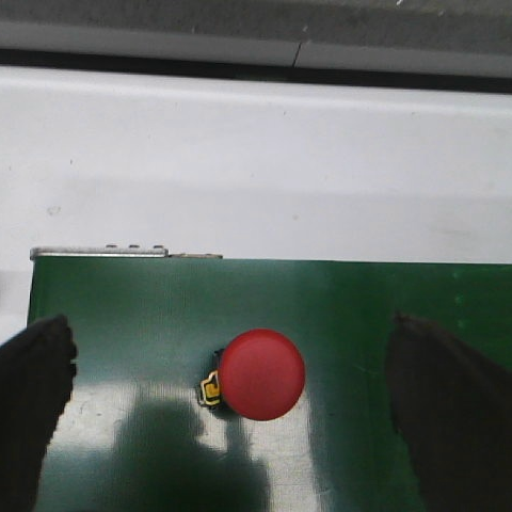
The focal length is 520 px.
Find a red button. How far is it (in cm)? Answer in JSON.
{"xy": [261, 372], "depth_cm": 22.2}
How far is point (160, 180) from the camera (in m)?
0.40
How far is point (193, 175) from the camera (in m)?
0.40
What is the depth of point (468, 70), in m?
0.43
